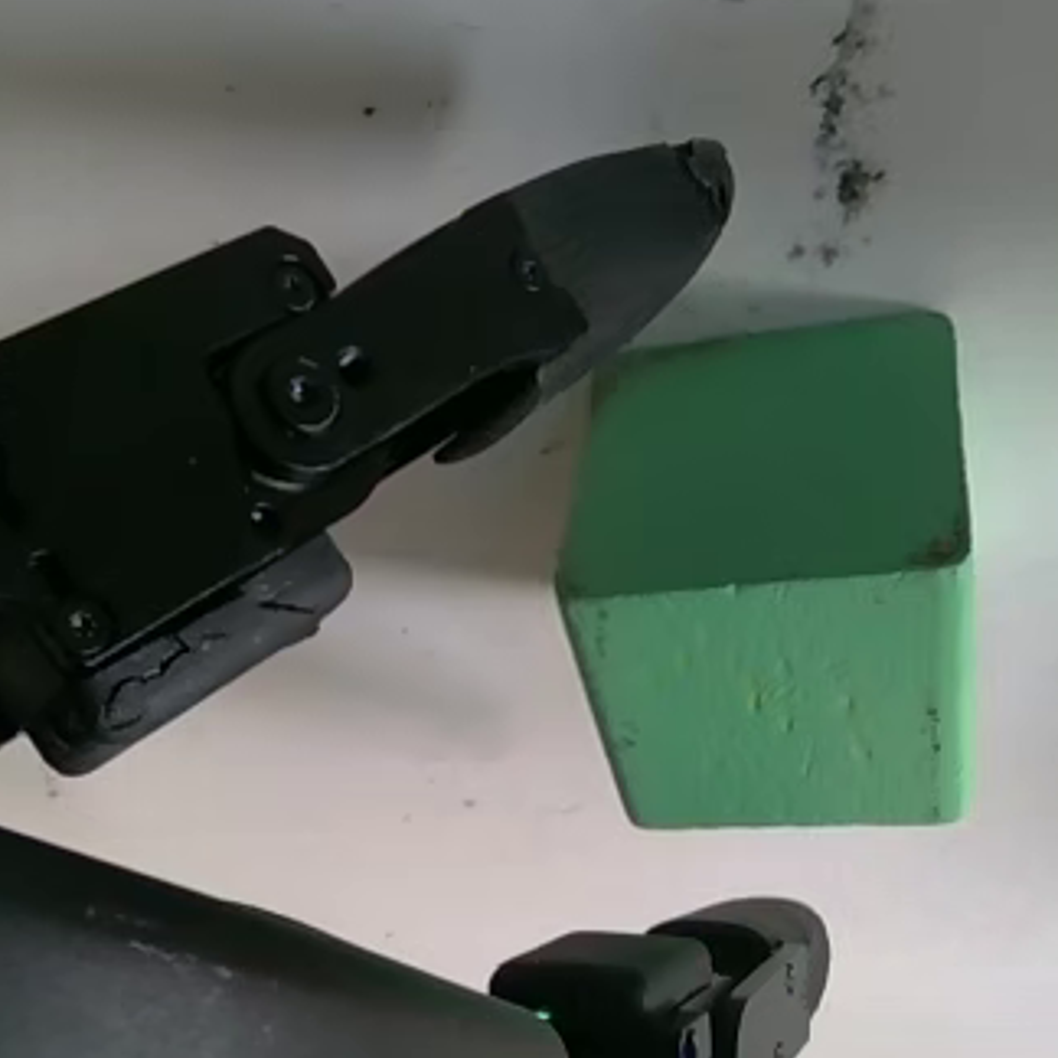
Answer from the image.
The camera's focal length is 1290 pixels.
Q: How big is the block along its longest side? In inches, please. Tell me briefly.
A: Roughly 2.7 inches.
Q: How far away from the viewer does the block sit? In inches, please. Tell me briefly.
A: Roughly 5.7 inches from the viewpoint.
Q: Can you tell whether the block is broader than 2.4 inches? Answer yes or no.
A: No.
